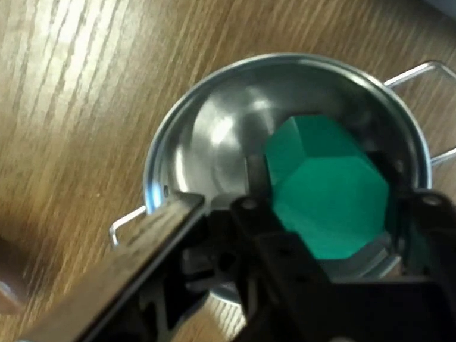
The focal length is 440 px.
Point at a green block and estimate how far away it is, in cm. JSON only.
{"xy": [329, 185], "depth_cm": 13.8}
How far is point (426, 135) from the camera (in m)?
0.177
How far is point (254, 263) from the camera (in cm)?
10.1
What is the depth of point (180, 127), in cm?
16.6
